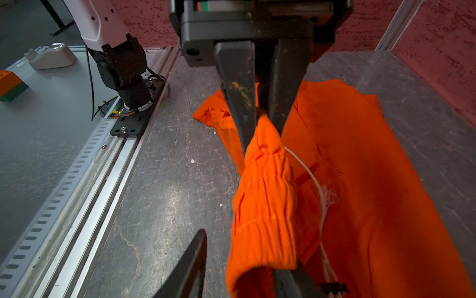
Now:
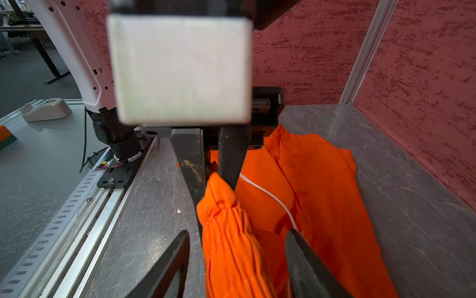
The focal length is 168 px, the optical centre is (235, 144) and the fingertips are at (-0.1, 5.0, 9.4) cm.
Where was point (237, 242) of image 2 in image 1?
[273, 184]
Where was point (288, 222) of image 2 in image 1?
[308, 175]
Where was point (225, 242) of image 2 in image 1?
[261, 181]
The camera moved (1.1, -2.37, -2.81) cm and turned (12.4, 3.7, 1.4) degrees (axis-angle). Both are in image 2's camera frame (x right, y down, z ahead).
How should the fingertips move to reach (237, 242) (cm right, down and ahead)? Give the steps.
Match in image 1: (273, 184)
Lens distortion: small
Without the rotation = (273, 184) rotated by (-12.4, -3.7, -1.4) degrees = (266, 223)
Parallax in x = 266 - 237 = 29 px
Pixels from centre = 266 - 235 = 31 px
Depth = (focal length * move right - pixels from centre * move ahead) / parallax = (168 * 1.1 - 31 * (-2.81)) / 29 = (184.8 - (-87.11)) / 29 = 271.91 / 29 = 9.4 cm
Right of the camera: about 0.1 cm
Down from the camera: about 5.1 cm
Offset = (right, down, depth) - fingertips = (0.1, 5.1, 9.4) - (-0.1, 5.0, 9.4) = (0.2, 0.1, 0.0) cm
Would closing now pinch that exact spot? yes
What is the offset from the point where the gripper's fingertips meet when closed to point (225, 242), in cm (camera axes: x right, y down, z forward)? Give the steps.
Match in image 1: (261, 181)
Lens distortion: small
Without the rotation = (261, 181) rotated by (-12.4, -3.7, -1.4) degrees = (253, 221)
Parallax in x = 253 - 225 = 28 px
Pixels from centre = 253 - 235 = 18 px
Depth = (focal length * move right - pixels from centre * move ahead) / parallax = (168 * 1.1 - 18 * (-2.81)) / 28 = (184.8 - (-50.58)) / 28 = 235.38 / 28 = 8.4 cm
Right of the camera: about -0.5 cm
Down from the camera: about 4.6 cm
Offset = (right, down, depth) - fingertips = (-0.5, 4.6, 8.4) - (-0.1, 5.0, 9.4) = (-0.4, -0.4, -1.0) cm
Would closing now pinch that exact spot? yes
